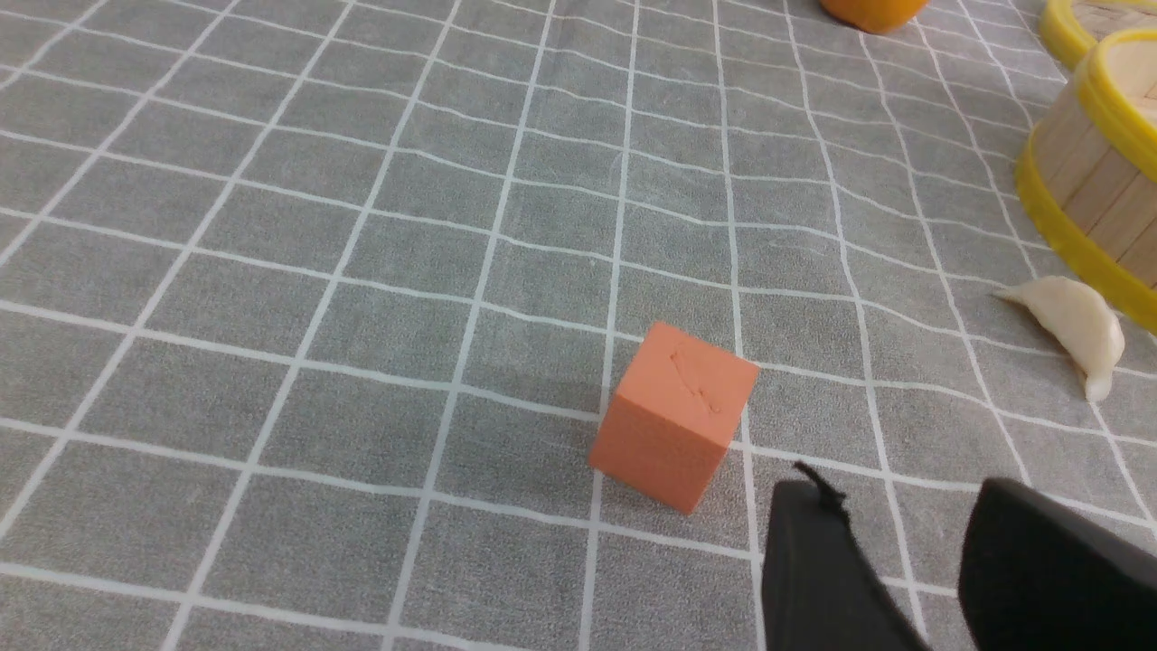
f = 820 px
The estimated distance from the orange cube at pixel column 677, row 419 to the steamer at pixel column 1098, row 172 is 11 inches.
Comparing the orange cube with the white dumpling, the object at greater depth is the white dumpling.
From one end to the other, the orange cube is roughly 2 inches.
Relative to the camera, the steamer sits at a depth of 15 inches.
